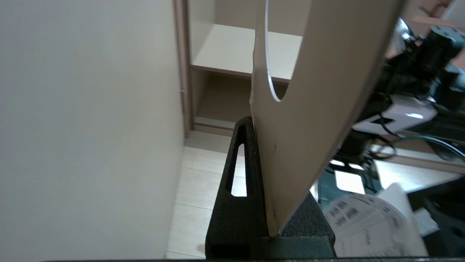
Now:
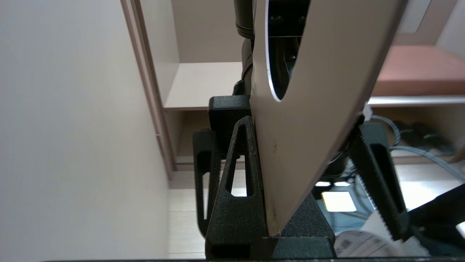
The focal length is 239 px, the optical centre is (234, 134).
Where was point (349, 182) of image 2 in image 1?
[363, 166]
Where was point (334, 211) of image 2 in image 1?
[344, 189]
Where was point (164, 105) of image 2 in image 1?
[192, 62]
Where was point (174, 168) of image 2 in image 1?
[192, 127]
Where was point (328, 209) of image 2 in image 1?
[339, 187]
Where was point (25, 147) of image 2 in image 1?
[67, 66]
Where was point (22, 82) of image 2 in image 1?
[70, 2]
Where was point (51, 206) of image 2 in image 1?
[82, 127]
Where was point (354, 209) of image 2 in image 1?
[363, 190]
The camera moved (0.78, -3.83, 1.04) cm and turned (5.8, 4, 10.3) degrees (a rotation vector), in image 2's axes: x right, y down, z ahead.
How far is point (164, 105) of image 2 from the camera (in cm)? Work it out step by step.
Match in image 1: (192, 62)
Lens distortion: small
With the camera's turn undone = (192, 62) rotated by (-5.8, -4, -10.3) degrees = (166, 97)
Shift in y = 97 - 105 = -8 px, too small to triangulate
Depth ~ 107.4 cm
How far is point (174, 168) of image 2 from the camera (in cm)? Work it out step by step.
Match in image 1: (192, 127)
Lens distortion: small
With the camera's turn undone = (192, 127) rotated by (-5.8, -4, -10.3) degrees = (176, 160)
Shift in y = 160 - 168 = -8 px, too small to triangulate
Depth ~ 125.0 cm
